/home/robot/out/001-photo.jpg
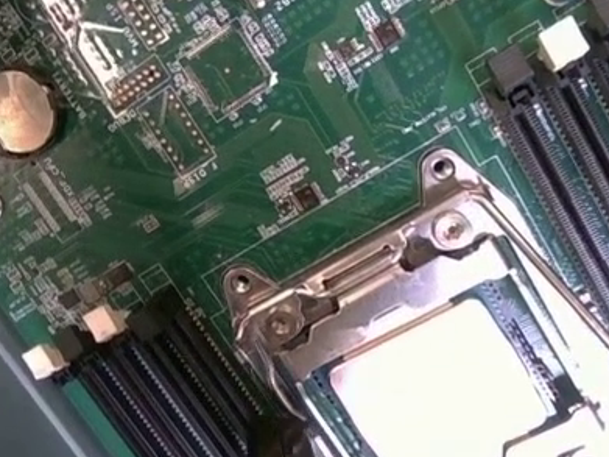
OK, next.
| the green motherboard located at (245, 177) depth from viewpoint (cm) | 15.0 |
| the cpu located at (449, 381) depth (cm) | 15.3 |
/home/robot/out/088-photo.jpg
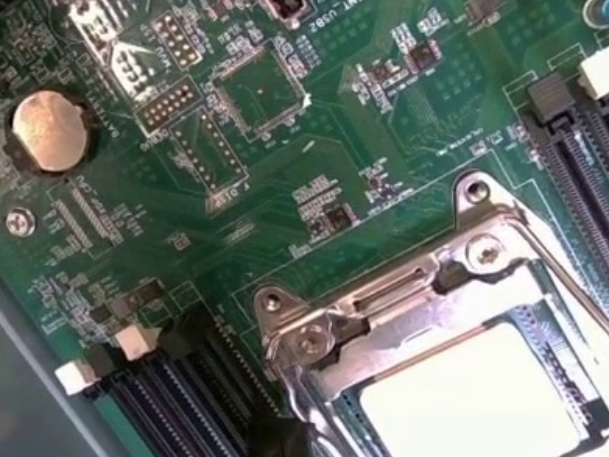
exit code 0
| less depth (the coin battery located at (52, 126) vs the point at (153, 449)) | coin battery located at (52, 126) |
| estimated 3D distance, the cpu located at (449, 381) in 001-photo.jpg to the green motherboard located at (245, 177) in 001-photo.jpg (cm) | 7.0 |
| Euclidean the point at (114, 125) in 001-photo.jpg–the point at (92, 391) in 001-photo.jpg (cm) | 7.2 |
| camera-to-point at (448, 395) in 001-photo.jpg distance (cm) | 15.4 |
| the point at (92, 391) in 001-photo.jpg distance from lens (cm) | 16.0 |
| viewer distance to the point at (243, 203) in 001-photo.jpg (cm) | 15.1 |
